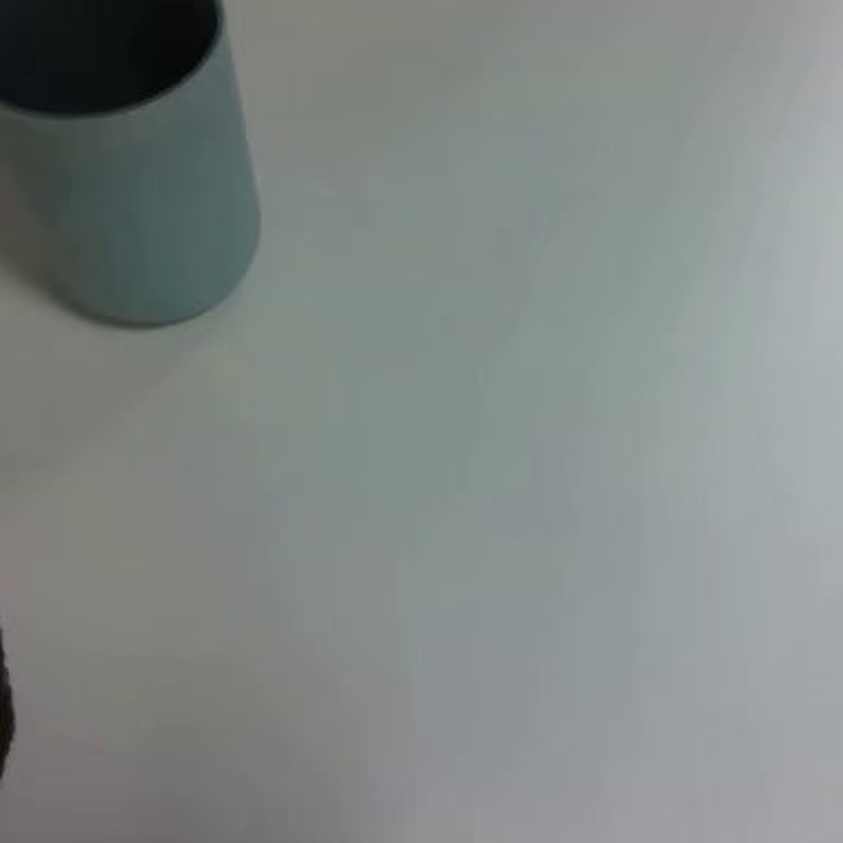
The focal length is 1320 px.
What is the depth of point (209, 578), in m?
0.35
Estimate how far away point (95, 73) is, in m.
0.38
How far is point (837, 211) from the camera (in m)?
0.43
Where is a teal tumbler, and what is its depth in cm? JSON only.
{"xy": [108, 130], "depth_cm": 31.1}
